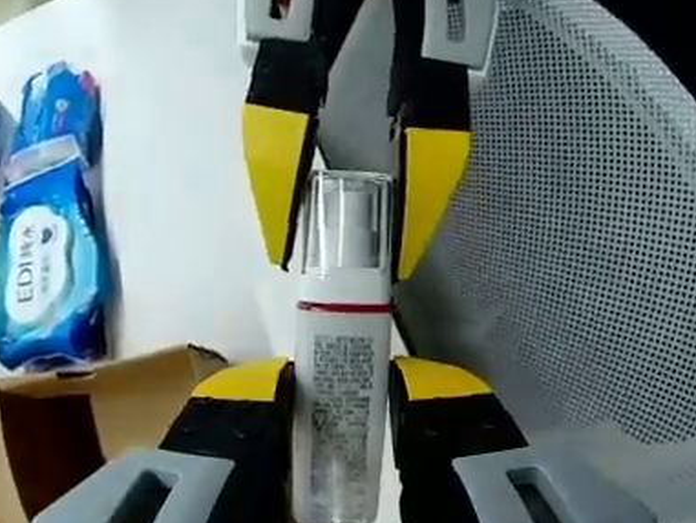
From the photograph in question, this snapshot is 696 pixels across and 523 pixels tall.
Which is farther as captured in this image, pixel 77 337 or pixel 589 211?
pixel 77 337

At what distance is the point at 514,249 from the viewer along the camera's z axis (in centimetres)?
24.1

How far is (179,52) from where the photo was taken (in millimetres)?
381

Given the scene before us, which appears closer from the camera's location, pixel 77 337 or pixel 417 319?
pixel 77 337

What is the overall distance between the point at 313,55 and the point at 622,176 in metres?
0.178

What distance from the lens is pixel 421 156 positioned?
0.108 metres

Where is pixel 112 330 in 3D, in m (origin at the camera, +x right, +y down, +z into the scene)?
(-0.188, 0.064, 0.269)

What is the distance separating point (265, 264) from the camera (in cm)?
30.2

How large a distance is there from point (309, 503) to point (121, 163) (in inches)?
13.56

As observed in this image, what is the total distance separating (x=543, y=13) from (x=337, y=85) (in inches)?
7.68

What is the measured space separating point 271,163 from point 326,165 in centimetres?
24.1

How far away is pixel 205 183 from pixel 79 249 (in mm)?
128

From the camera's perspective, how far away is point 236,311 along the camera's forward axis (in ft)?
0.940

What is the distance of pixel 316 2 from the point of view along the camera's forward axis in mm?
100

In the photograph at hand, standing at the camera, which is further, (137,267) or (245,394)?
(137,267)

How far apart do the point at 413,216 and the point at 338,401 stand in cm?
5.8

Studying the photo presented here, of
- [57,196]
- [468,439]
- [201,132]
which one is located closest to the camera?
[468,439]

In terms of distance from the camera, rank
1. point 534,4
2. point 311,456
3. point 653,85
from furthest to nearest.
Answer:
point 534,4, point 653,85, point 311,456

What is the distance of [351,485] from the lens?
4.12 inches

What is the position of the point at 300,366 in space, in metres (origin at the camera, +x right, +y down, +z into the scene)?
(-0.014, 0.031, 0.110)

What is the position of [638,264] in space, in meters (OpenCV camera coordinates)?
(0.163, 0.010, 0.174)

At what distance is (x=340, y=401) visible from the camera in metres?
0.108

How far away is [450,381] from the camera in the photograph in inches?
3.83
